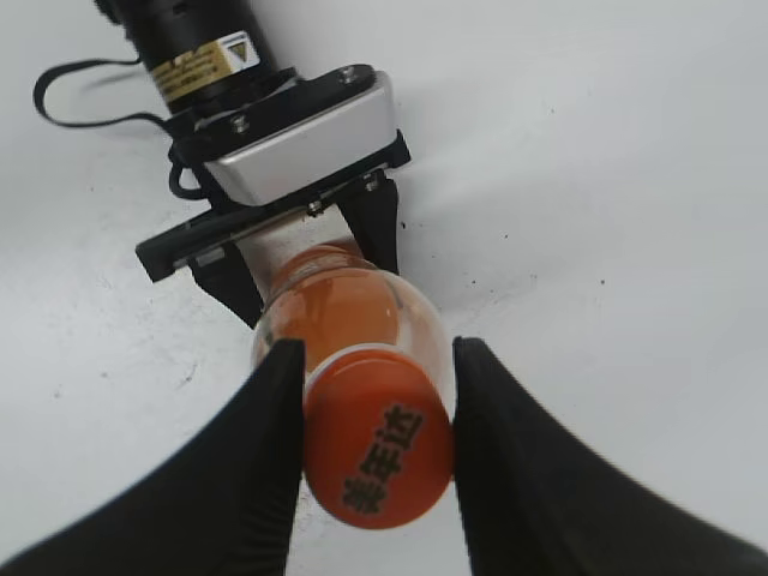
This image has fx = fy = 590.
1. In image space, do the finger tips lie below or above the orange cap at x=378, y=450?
In the picture, the finger tips are above the orange cap at x=378, y=450.
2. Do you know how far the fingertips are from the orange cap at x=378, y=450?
Close to 1.6 centimeters.
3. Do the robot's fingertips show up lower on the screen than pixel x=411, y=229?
Yes.
